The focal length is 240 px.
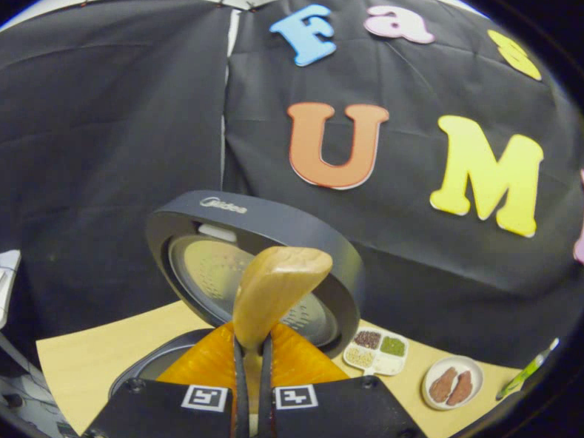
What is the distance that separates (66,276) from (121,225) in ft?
1.518

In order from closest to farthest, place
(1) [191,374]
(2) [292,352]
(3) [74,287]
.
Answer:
1. (1) [191,374]
2. (2) [292,352]
3. (3) [74,287]

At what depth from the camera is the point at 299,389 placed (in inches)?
2.47

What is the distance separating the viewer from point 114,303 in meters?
0.851

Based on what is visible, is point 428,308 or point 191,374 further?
point 428,308

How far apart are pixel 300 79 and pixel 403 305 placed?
896mm

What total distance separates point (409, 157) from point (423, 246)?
11.12 inches

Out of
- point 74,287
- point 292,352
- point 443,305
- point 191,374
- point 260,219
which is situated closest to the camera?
point 191,374

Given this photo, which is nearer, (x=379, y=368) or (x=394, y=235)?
(x=379, y=368)

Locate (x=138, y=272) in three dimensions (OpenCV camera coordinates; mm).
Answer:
(-642, 260, 836)

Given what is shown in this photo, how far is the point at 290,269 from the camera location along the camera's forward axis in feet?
0.301

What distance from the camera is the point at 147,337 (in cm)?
38.8

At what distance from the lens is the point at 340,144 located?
0.683 metres

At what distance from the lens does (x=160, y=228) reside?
0.182 m

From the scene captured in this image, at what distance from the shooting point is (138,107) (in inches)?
24.57

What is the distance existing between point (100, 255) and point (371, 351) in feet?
3.590

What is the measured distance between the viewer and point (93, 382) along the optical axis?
0.212 metres

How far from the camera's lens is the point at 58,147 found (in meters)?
0.596

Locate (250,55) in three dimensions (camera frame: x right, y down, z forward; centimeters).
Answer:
(-13.0, -79.2, 77.9)

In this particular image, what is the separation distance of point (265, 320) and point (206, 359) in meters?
0.035

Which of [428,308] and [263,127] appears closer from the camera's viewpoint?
[428,308]

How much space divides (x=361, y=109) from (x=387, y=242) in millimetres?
449

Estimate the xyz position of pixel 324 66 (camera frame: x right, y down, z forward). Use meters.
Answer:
(0.140, -0.581, 0.646)
